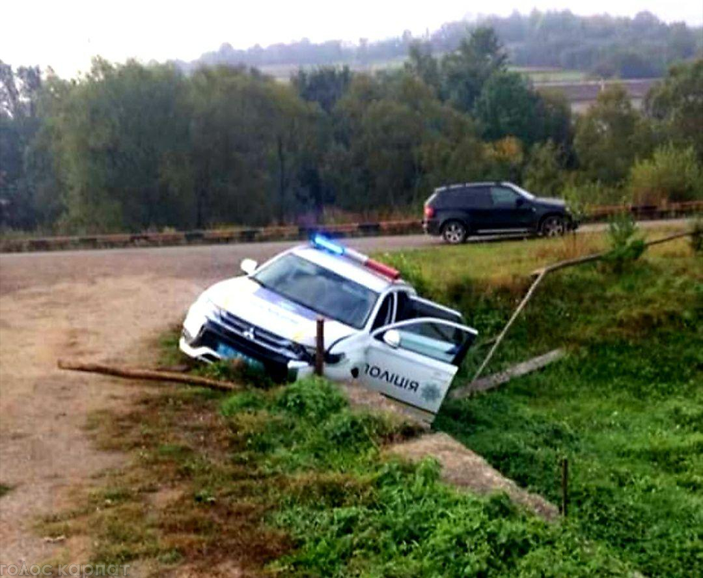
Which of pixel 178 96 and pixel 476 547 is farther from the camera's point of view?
pixel 178 96

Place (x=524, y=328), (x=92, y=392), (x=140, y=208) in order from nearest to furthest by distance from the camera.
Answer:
(x=92, y=392) < (x=524, y=328) < (x=140, y=208)

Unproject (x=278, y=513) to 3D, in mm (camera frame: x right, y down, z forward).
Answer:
(-520, 1606, 7617)

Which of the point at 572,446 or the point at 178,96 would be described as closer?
the point at 572,446

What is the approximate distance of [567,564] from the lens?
20.9 ft

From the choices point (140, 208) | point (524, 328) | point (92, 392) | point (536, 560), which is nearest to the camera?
point (536, 560)

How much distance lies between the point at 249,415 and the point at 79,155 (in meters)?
34.9

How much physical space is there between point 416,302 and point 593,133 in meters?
45.4

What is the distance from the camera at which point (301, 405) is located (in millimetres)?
10094

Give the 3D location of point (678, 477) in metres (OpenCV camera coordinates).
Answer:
(3.51, 2.02, 11.41)

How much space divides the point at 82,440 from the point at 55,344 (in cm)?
428

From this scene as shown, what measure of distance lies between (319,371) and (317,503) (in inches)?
136

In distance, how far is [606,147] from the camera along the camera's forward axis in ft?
181

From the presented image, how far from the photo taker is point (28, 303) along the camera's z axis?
16406mm

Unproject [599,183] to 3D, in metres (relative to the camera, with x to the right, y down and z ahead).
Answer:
(9.45, -4.03, 40.56)

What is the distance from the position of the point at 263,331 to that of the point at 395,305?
6.56 ft

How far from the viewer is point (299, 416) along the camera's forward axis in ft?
32.5

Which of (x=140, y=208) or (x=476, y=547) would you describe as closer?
(x=476, y=547)

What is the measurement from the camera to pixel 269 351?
1133 centimetres

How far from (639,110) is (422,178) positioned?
47.5ft

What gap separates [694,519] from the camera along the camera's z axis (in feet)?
31.9

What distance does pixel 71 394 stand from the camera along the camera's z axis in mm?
11094

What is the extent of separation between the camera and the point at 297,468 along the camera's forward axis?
28.2 ft
